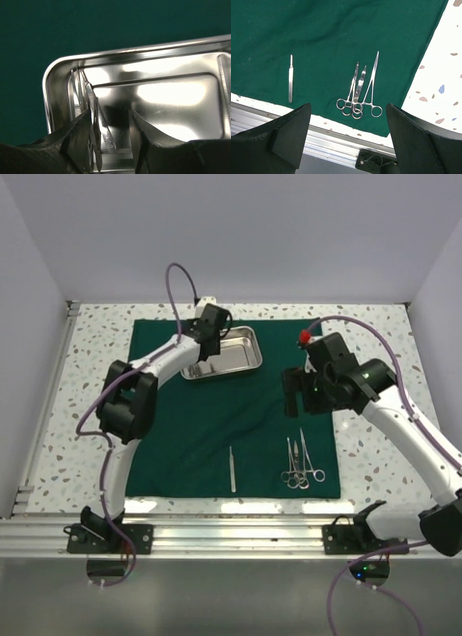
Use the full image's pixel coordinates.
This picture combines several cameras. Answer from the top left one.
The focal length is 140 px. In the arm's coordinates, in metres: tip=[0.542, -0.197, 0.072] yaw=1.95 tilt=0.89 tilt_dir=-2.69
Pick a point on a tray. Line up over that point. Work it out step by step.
Tray: pixel (54, 83)
Spot straight below the gripper: (114, 107)
Offset right in the image ≈ -0.073 m
Offset up in the image ≈ 0.031 m
Image right, in the arm's axes = (cos(yaw), sin(yaw)) = (cos(1.95), sin(1.95)) = (-0.370, 0.929)
Image up, in the arm's axes = (-sin(yaw), cos(yaw)) = (-0.929, -0.370)
Move = offset right · image right + offset up · image up = -0.073 · (-0.370, 0.929) + 0.031 · (-0.929, -0.370) = (-0.002, -0.079) m
Goal = tip + move = (0.542, -0.197) + (-0.002, -0.079) = (0.540, -0.276) m
Distance to move = √((-0.002)² + (-0.079)²) = 0.079 m
Lined up before moving (within 0.02 m)? 0.079 ≥ 0.02, so no
